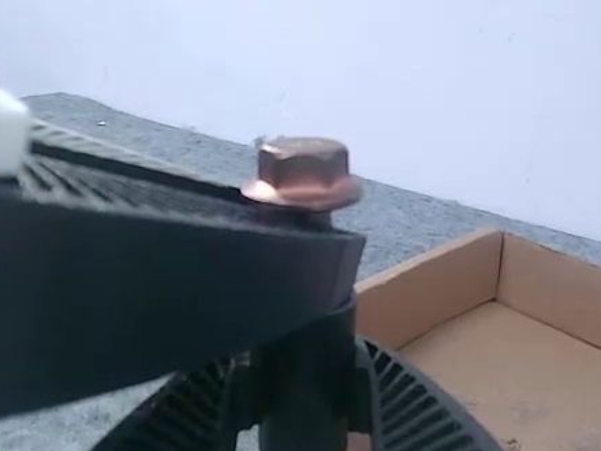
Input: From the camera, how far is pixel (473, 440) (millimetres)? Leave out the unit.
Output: 91
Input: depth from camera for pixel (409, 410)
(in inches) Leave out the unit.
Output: 3.9
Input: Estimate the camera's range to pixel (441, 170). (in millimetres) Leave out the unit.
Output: 455
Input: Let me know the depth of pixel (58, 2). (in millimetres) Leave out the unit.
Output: 648
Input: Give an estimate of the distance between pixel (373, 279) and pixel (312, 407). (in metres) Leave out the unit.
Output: 0.142
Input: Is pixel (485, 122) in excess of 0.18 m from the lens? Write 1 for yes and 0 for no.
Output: 1
